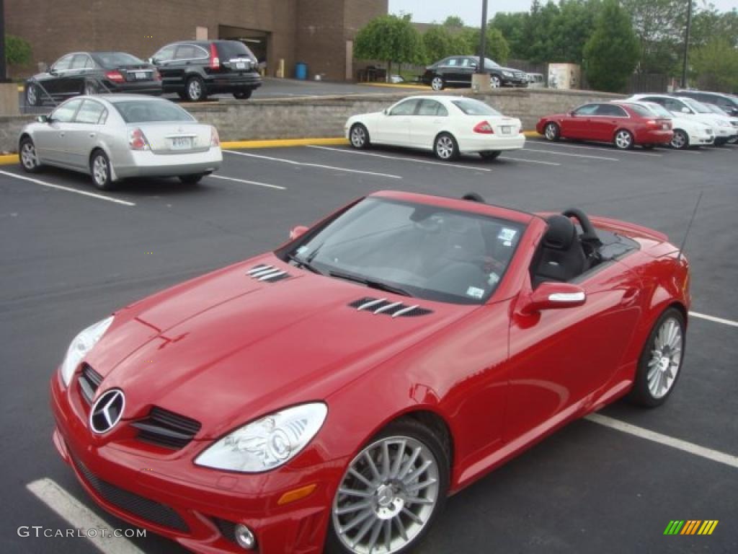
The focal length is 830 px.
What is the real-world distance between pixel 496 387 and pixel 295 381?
1.04 meters

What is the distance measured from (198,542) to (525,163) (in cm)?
1850

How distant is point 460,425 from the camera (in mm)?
3686

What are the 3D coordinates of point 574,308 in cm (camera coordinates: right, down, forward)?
(110, 17, 446)

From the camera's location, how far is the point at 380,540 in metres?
3.45

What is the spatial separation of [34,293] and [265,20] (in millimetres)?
44360

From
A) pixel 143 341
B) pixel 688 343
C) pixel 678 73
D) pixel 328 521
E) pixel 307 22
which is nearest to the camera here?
pixel 328 521

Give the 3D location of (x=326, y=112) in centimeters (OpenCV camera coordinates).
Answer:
(-119, -464, 2345)

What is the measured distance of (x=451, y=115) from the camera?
791 inches

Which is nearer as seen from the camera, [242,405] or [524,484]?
[242,405]

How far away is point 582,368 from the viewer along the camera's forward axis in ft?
14.9

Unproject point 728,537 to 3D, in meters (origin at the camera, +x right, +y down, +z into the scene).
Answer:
(1.68, 1.21, 3.89)

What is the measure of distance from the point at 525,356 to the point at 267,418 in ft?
4.77

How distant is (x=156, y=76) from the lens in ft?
74.3

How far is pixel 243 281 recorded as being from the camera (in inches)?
178

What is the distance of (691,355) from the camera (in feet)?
21.3

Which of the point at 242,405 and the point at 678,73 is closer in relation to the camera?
the point at 242,405

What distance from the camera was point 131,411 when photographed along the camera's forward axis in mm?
3373

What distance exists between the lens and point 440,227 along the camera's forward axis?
4.73 metres

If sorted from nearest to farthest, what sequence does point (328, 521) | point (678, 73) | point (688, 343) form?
point (328, 521) < point (688, 343) < point (678, 73)

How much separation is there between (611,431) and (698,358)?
178cm

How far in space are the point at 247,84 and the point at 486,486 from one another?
22153 millimetres

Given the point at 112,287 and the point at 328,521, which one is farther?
the point at 112,287
